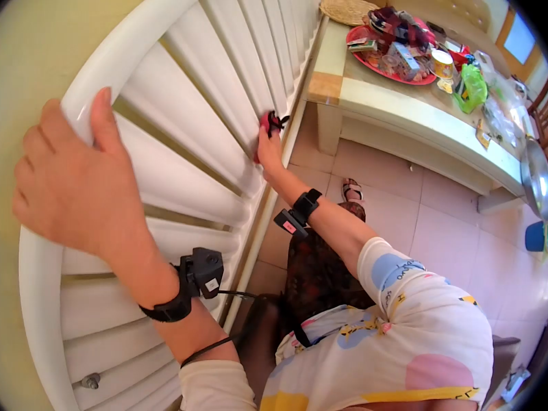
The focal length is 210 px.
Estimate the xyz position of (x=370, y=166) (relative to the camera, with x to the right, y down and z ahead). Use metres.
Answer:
(0.491, -0.195, 0.984)

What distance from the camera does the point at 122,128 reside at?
0.474 ft

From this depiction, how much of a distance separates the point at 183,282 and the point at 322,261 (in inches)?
16.12

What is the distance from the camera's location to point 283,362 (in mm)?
269

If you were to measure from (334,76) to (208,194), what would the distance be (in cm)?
53.5

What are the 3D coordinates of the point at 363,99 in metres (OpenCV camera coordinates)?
(0.265, -0.307, 0.520)

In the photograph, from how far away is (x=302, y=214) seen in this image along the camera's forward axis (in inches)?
15.22

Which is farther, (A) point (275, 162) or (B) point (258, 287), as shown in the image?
(B) point (258, 287)

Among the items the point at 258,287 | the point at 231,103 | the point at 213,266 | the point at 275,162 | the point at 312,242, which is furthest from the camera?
the point at 258,287

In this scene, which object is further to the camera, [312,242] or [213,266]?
[312,242]

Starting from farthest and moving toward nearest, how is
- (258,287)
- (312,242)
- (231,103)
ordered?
(258,287), (312,242), (231,103)

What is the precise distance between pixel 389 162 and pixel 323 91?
0.615 m

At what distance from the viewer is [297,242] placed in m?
0.560

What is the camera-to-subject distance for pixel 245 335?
0.568 m

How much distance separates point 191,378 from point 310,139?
1.058 metres

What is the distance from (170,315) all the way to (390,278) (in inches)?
10.21

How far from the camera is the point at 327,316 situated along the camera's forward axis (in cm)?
45.0

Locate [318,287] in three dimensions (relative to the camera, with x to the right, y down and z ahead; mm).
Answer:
(117, 212, 513)

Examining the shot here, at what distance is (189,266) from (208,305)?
0.382 metres

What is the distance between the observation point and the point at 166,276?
0.157 metres

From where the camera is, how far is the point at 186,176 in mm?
263

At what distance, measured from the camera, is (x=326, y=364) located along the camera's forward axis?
203 millimetres

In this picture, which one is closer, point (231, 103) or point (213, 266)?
point (213, 266)
